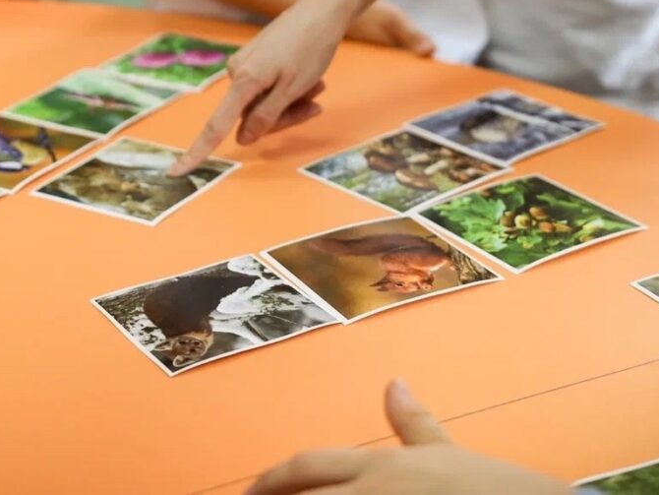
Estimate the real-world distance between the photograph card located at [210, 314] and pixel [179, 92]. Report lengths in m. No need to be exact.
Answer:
approximately 0.36 metres
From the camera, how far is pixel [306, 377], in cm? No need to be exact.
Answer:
approximately 99 centimetres
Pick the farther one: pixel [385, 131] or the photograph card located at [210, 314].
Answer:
pixel [385, 131]
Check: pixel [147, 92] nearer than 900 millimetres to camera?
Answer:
nope
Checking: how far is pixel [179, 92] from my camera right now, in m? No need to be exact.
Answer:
approximately 1.35 metres
